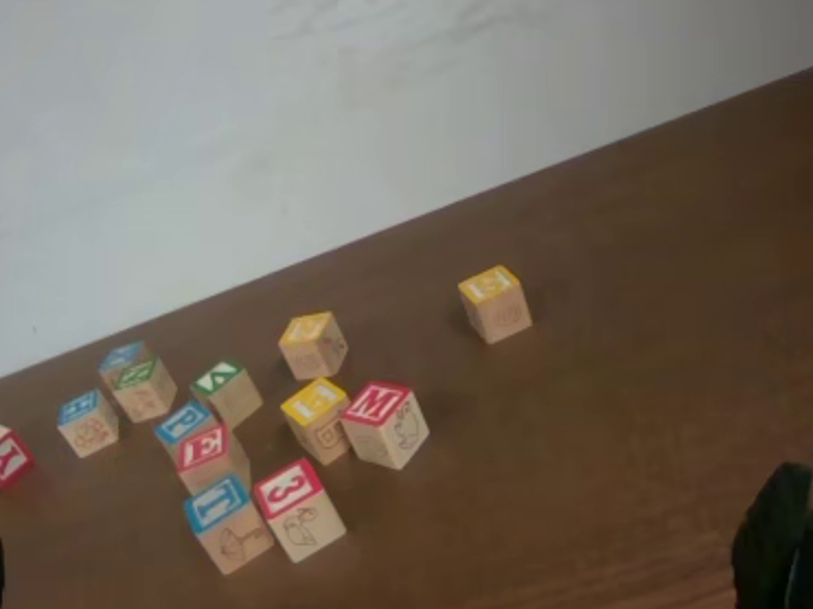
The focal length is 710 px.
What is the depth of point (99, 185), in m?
0.609
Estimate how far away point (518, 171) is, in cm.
61.5
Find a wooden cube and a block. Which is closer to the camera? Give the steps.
Wooden cube: at (316, 406), depth ≈ 38.9 cm
Block: at (228, 526), depth ≈ 34.2 cm
Comparison: 34.2 < 38.9
Closer to the camera: block
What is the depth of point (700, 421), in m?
0.317
